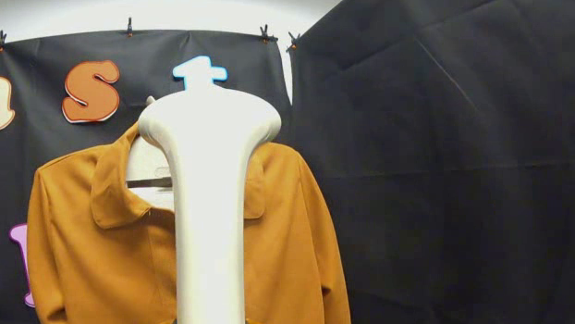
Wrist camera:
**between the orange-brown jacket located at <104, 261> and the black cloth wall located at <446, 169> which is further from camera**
the black cloth wall

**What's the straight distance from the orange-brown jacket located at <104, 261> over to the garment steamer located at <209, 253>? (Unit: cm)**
28.3 centimetres

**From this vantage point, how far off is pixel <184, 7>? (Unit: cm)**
111.7 centimetres

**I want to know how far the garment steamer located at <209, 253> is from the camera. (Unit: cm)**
11.5 centimetres

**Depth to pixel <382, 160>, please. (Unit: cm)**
81.3 centimetres

